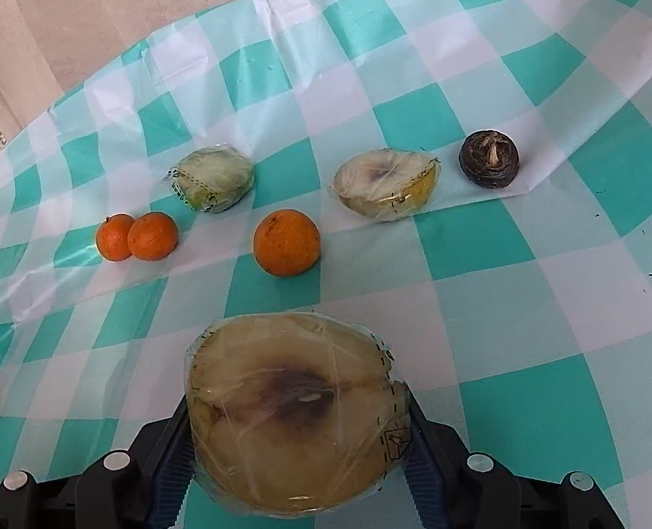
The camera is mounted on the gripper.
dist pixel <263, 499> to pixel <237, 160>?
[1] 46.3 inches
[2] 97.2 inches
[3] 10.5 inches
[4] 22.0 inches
3
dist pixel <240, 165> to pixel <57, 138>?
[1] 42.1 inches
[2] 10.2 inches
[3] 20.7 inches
2
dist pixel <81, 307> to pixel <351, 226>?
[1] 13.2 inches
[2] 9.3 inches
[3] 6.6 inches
2
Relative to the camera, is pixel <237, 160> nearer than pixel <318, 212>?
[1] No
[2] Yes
1
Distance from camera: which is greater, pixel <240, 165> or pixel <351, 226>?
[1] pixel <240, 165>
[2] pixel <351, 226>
1
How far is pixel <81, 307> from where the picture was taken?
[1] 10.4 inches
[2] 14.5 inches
1
